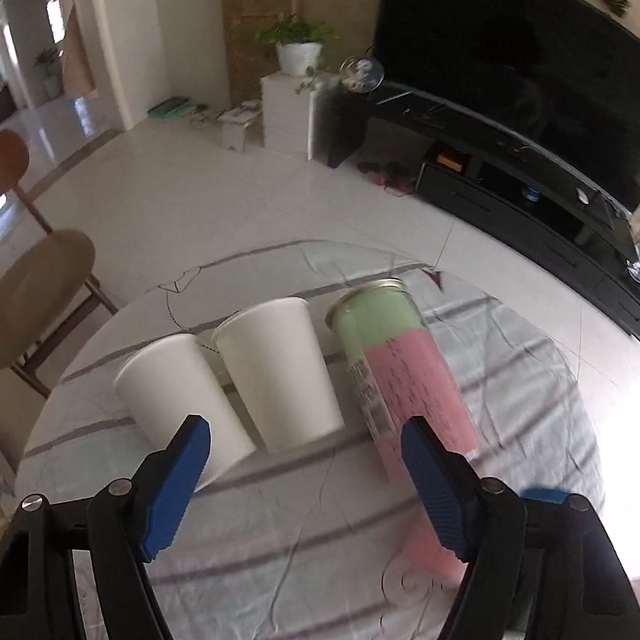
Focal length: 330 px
Which side of the tall green-and-pink cylindrical canister, right or left in the camera view, faces away from the white paper cup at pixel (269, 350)? right
Scanning the image like a line of Arabic text, which would you come to first, the white paper cup or the tall green-and-pink cylindrical canister? the tall green-and-pink cylindrical canister
